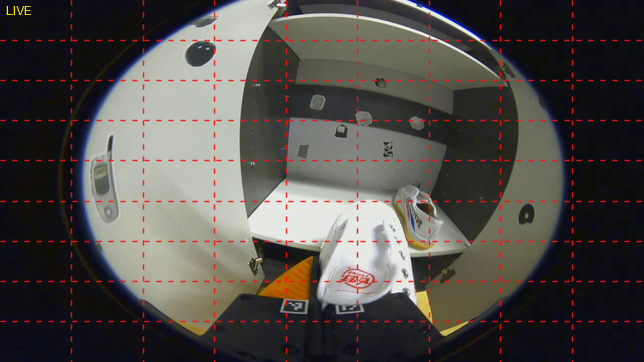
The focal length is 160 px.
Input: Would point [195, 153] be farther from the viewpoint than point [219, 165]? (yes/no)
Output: no
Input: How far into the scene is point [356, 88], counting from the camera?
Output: 357 mm
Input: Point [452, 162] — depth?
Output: 355 mm
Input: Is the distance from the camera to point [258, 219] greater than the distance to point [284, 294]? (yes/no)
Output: yes
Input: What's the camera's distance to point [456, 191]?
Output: 324 mm
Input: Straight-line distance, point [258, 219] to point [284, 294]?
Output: 235 mm
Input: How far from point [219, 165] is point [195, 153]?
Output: 44 mm
